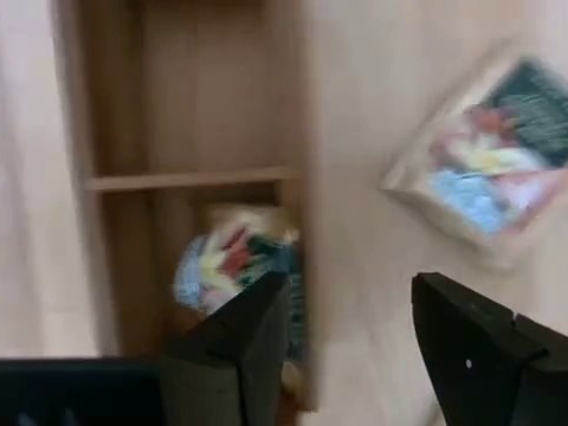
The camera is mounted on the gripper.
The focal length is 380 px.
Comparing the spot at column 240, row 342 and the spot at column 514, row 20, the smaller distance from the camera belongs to the spot at column 240, row 342.
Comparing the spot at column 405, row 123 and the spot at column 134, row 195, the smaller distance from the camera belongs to the spot at column 405, row 123.
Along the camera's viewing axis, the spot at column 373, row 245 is 0.171 m out.
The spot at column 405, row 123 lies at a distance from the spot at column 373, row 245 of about 0.055 m.
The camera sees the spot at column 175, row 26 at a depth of 0.175 m.
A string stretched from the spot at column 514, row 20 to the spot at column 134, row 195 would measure 0.183 m.
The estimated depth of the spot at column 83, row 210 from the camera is 0.194 m.
